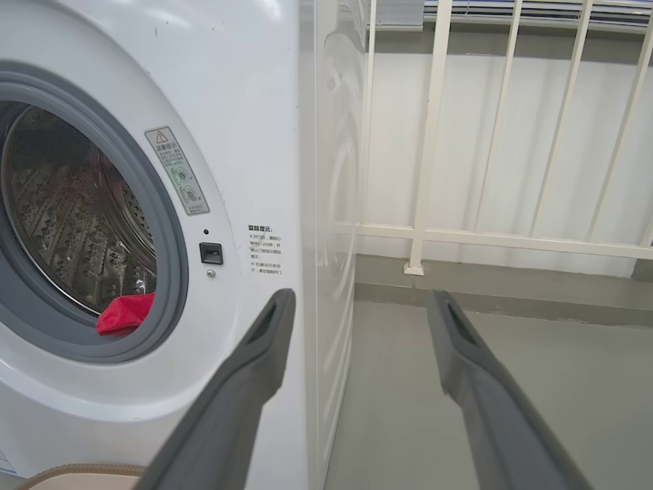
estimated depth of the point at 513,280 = 123 cm
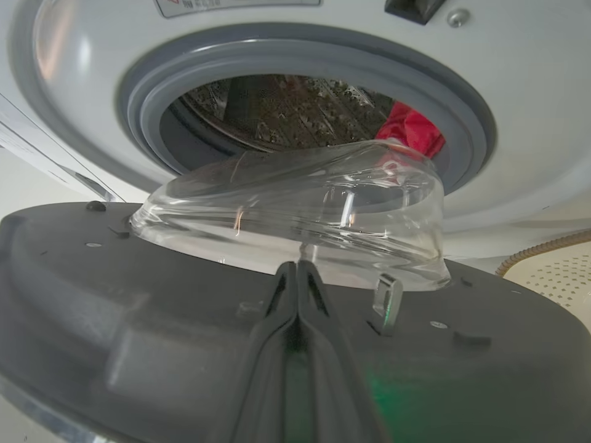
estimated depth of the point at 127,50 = 19 cm
